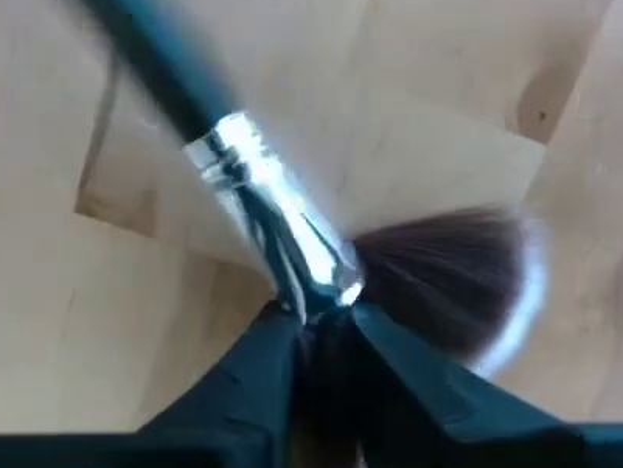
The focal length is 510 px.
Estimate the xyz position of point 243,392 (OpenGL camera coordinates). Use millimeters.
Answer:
(-9, -21, -66)

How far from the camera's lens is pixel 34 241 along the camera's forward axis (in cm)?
10.2

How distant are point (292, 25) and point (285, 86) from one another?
0.011m

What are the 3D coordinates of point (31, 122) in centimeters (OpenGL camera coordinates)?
(-5.5, 2.2, -9.6)

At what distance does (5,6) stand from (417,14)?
77 millimetres

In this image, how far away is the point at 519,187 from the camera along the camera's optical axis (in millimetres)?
106

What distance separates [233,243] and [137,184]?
22mm

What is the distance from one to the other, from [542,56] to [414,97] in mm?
25

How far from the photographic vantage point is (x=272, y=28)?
0.095 m

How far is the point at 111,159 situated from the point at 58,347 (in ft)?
0.146

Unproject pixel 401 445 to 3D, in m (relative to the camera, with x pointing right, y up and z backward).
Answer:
(0.013, -0.030, -0.072)

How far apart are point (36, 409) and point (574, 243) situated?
0.408 ft

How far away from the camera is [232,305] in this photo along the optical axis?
106 millimetres

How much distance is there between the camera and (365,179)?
4.07 inches

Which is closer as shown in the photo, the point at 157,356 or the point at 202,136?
the point at 202,136

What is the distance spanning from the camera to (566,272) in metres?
0.111

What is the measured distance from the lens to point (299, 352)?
0.093m

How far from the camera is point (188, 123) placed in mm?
90

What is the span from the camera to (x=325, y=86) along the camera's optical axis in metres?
0.098
